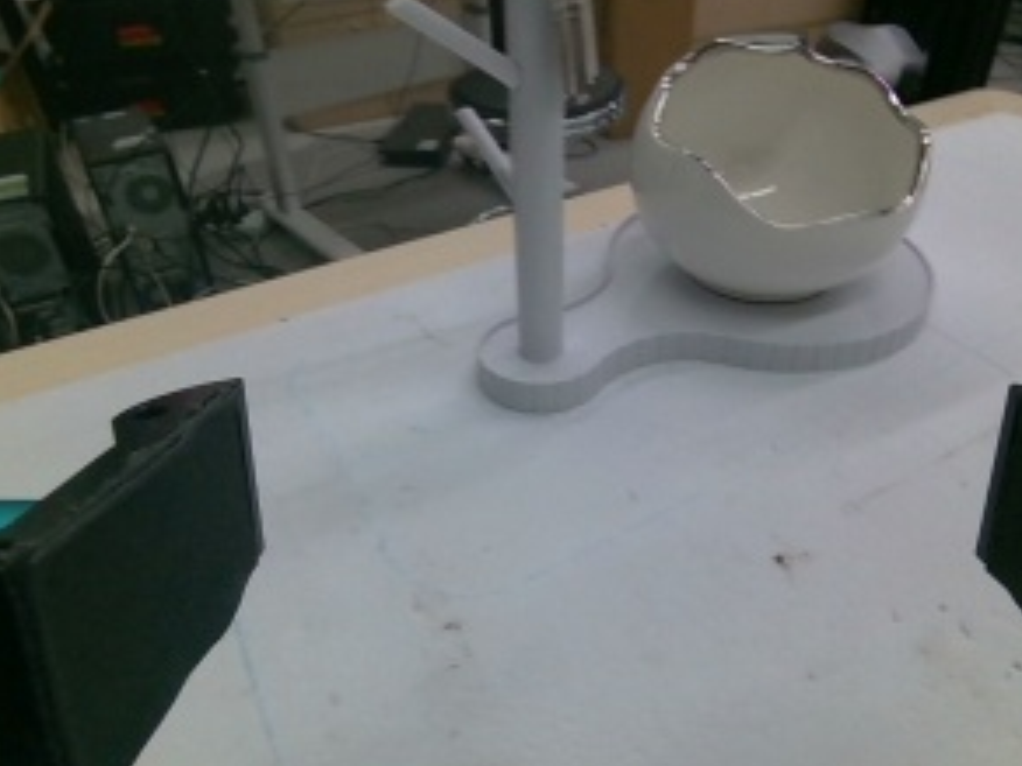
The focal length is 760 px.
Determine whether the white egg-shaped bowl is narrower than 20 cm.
yep

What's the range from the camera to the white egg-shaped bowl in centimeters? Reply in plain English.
The scene depth at the white egg-shaped bowl is 40.1 cm.

